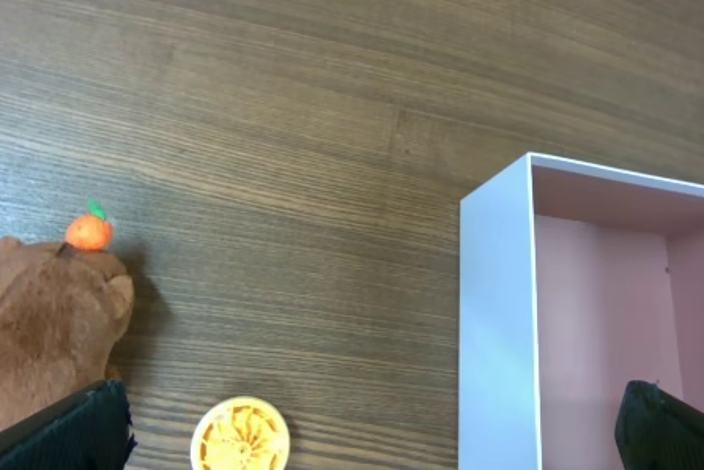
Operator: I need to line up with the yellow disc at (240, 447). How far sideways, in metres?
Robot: Lining my fingers up with the yellow disc at (240, 447) takes a sideways move of 0.072 metres left.
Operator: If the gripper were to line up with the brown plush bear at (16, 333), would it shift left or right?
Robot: To bring the tool in line with the brown plush bear at (16, 333), nudge it left.
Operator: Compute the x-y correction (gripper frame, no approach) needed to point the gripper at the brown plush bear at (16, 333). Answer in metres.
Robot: The sideways and vertical offset from the gripper's axis to the brown plush bear at (16, 333) is 0.147 metres left and 0.059 metres down.
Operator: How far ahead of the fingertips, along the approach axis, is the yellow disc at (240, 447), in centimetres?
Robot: Looking down the gripper's axis, the fingertips are behind the yellow disc at (240, 447) by 12.0 centimetres.
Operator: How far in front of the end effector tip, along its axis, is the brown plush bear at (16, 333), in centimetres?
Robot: The along-axis distance from the fingertips to the brown plush bear at (16, 333) works out to 9.6 centimetres.
